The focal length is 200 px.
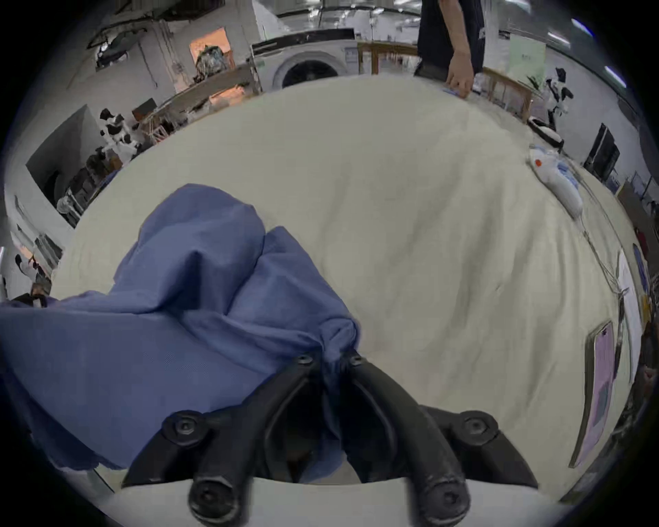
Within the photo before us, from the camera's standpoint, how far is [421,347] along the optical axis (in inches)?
4.03

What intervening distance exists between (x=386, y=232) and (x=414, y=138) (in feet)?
0.561

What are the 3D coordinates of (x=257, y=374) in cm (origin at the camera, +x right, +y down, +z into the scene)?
(-6.4, 9.9, 14.9)

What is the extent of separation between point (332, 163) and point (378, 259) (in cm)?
12.5

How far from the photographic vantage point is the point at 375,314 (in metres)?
0.116

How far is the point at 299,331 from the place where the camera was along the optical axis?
0.514ft

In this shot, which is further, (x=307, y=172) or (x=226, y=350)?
(x=307, y=172)

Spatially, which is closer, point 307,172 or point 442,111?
point 307,172

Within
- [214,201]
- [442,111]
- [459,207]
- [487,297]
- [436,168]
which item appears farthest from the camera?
[442,111]

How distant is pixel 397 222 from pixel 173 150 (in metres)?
0.607

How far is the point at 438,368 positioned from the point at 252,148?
1.081 feet

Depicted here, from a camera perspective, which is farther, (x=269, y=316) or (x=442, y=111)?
(x=442, y=111)

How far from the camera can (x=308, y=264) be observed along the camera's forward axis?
0.494 feet

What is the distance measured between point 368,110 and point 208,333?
0.402m

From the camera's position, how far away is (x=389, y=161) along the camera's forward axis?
0.607 feet

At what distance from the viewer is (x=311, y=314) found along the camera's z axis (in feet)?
0.537

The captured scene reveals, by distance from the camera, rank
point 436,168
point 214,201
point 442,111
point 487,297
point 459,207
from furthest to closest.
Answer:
point 442,111 → point 214,201 → point 436,168 → point 459,207 → point 487,297

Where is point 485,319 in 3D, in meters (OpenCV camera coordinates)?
(0.106, 0.038, 0.101)

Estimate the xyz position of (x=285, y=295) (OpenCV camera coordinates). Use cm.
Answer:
(-4.1, 2.9, 17.4)

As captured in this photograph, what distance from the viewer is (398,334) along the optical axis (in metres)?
0.108

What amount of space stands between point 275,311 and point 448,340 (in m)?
0.139

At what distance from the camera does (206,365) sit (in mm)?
147

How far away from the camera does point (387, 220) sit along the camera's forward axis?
148 millimetres
